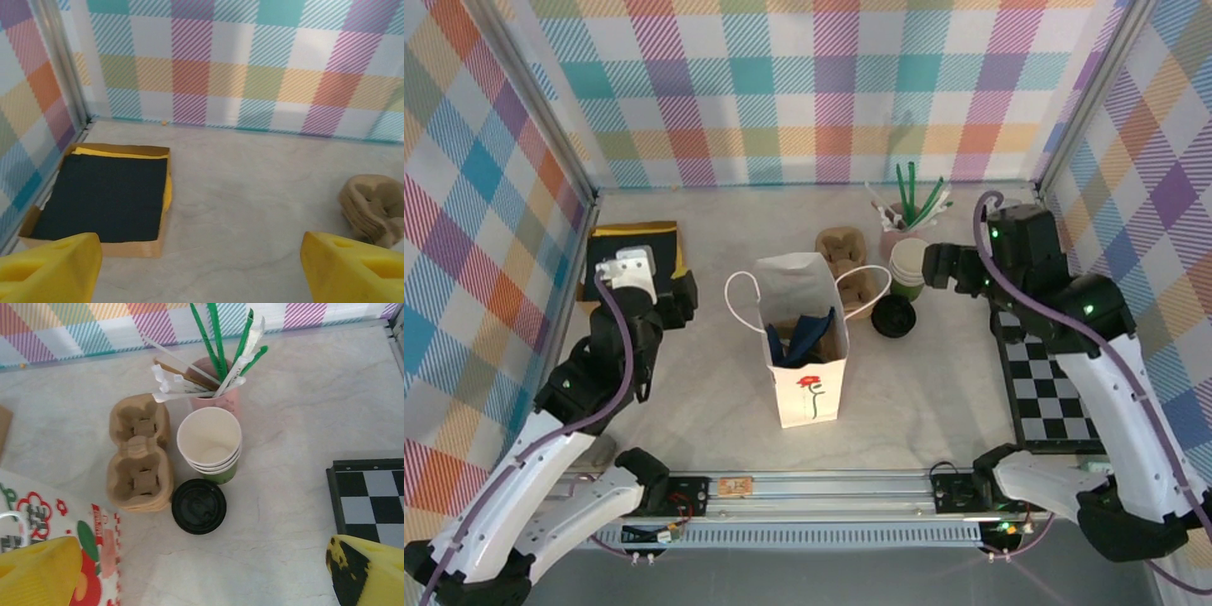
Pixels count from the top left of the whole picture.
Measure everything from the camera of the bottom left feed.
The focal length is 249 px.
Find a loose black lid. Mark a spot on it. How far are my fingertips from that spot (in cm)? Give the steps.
Where the fingertips would meet: pixel (203, 549), depth ≈ 9.3 cm
Loose black lid: pixel (199, 504), depth ≈ 42.0 cm
Ahead = object depth − fingertip depth = 42.0 − 9.3 = 32.7 cm
Right of the fingertips ≈ 0.0 cm
Down from the fingertips ≈ 4.8 cm
Distance = √(ahead² + right² + down²) = √(32.7² + 0.0² + 4.8²) = 33.1 cm
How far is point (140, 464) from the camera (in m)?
0.440
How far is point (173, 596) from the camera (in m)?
0.395
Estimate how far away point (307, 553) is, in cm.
38.7
